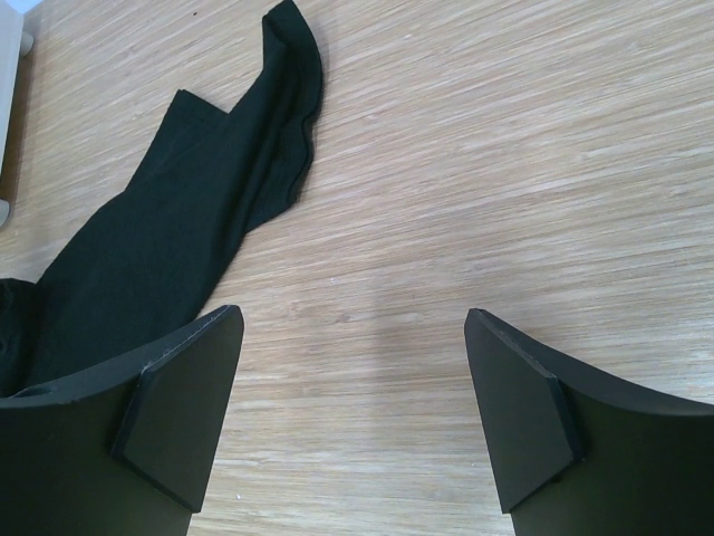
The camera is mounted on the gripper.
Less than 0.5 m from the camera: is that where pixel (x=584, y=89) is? yep
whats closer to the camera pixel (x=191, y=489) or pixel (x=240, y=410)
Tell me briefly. Pixel (x=191, y=489), I think.
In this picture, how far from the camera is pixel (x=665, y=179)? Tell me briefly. It's about 0.193 m away.
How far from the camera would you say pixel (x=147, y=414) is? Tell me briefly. 0.086 m, roughly.
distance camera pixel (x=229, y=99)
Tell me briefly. Roughly 0.340 m from the viewpoint.
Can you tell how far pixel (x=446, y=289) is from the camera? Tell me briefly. About 0.227 m.
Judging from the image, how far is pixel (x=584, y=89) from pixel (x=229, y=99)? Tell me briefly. About 0.250 m.
